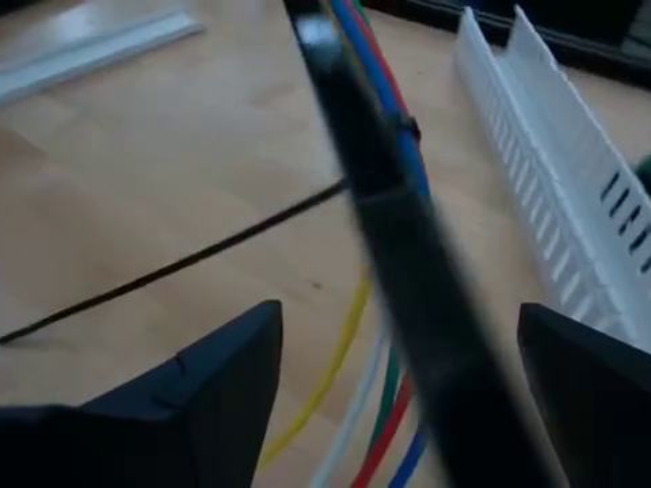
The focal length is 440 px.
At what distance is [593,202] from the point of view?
0.914 feet

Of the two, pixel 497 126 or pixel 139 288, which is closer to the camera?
pixel 139 288

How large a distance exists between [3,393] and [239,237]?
0.465 ft

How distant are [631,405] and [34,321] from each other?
0.916 feet

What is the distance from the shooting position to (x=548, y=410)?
0.088 metres

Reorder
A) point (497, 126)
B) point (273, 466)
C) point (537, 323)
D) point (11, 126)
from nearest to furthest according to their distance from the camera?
point (537, 323) → point (273, 466) → point (497, 126) → point (11, 126)

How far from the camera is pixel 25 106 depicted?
1.229 ft

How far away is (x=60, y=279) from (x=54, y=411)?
262mm

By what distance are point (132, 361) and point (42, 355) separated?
48mm

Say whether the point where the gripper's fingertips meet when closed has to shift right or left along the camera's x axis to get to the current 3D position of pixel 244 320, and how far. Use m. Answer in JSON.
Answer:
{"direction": "left", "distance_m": 0.034}

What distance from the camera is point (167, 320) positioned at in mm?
250

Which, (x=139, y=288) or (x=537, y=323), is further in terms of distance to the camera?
(x=139, y=288)

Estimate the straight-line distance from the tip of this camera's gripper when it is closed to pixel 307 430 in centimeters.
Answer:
12.6

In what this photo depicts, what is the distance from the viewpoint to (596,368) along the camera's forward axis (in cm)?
7.2

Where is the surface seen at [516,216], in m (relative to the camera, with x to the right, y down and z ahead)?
(0.126, -0.018, 0.287)

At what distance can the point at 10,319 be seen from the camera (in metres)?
0.253

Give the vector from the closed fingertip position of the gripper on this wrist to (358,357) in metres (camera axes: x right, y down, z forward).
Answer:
(0.001, 0.040, 0.124)

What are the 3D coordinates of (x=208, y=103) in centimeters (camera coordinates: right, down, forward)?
(-9.6, -11.5, 37.1)

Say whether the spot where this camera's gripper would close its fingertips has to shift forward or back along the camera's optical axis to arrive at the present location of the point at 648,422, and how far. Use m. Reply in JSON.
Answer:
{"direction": "back", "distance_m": 0.047}

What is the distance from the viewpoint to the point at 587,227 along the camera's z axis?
28.0 cm

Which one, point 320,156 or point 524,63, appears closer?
point 320,156

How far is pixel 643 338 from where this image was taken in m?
0.227

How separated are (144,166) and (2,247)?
0.330 feet

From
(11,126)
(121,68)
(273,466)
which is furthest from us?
(121,68)

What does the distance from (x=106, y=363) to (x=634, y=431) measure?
23.6cm

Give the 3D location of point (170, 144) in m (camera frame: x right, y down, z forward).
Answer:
(-0.116, -0.075, 0.342)

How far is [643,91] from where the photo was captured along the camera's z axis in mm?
370
